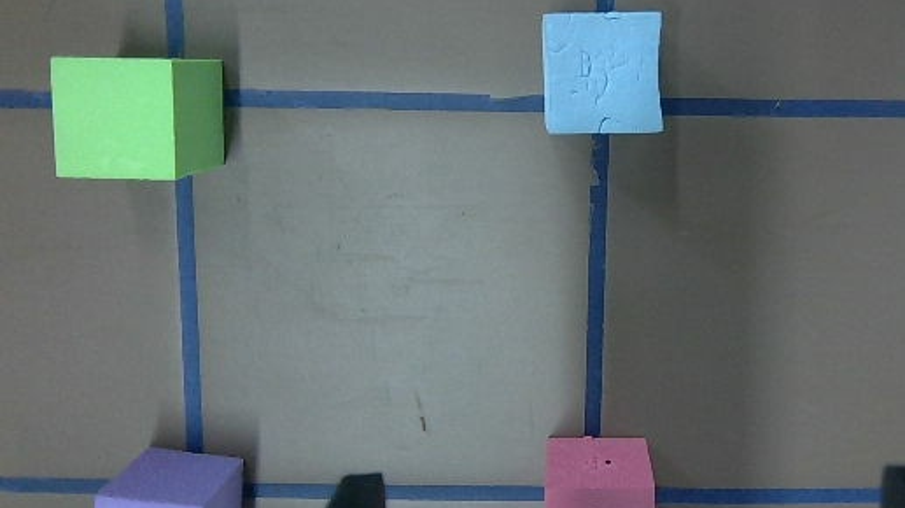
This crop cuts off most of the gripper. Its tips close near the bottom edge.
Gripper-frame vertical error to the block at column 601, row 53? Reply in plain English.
The gripper's vertical error to the block at column 601, row 53, expressed in its own frame, is 10.0 cm up.
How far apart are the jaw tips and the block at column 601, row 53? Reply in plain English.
Straight-line range from the fingertips to the block at column 601, row 53: 26.6 cm.
